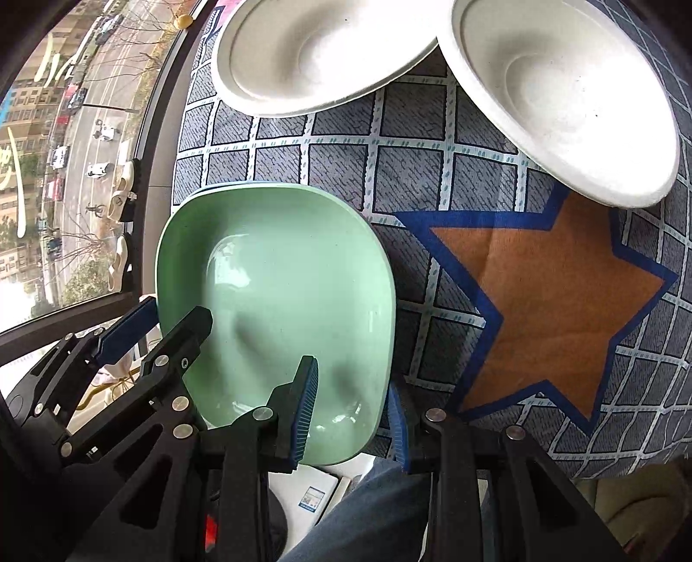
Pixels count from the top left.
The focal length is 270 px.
1. Could you estimate how far pixel x=510, y=398 is from the camera? Answer in centimetres. Leave out the unit.
13.9
2. Could you estimate how far pixel x=268, y=267 is from the camera? Answer in centimetres. Leave out the unit.
13.3
3. Could you estimate how far pixel x=551, y=386 is from the camera? Answer in centimetres. Leave out the unit.
12.8
4. Could you estimate how far pixel x=450, y=315 is from the camera? Answer in centimetres. Leave out the unit.
14.1
